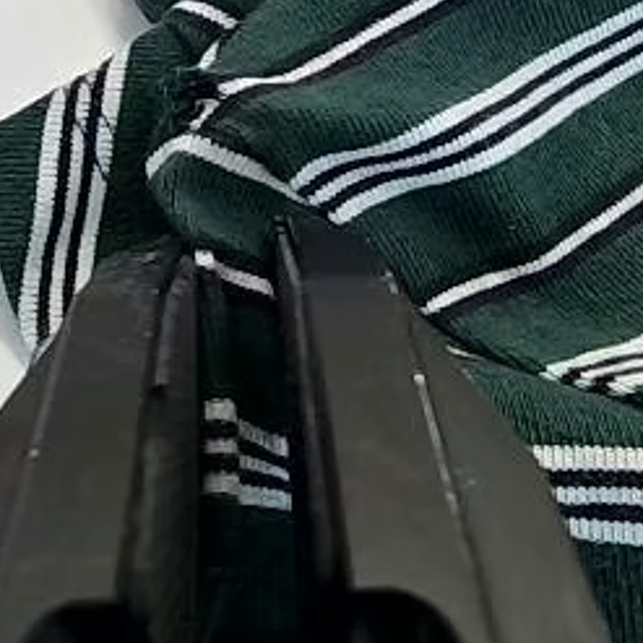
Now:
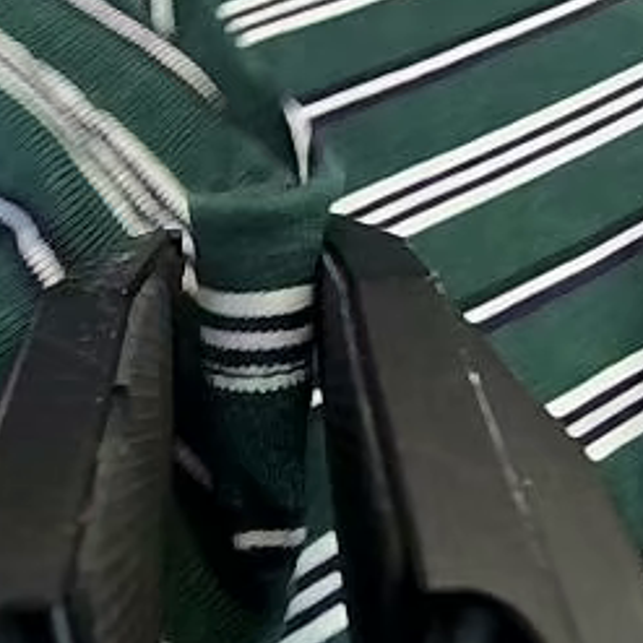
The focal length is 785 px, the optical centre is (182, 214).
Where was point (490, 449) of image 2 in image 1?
on the gripper
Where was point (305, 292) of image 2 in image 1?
moved
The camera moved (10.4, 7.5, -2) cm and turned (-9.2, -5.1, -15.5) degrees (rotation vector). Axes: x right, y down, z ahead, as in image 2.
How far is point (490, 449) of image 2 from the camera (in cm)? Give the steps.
Match in image 1: it moves with the camera, so can't triangulate
Depth by eye: about 6.1 cm
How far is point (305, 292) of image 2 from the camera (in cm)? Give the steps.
Match in image 1: it moved, so can't triangulate
Depth by eye: about 8.4 cm
